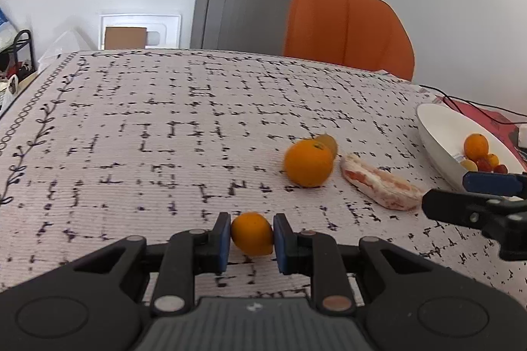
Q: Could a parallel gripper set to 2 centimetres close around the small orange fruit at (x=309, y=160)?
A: No.
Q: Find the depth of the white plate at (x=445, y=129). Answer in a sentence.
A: The white plate at (x=445, y=129) lies at roughly 34.7 centimetres from the camera.
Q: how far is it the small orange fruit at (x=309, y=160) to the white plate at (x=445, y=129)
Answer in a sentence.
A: The white plate at (x=445, y=129) lies at a distance from the small orange fruit at (x=309, y=160) of about 27.7 centimetres.
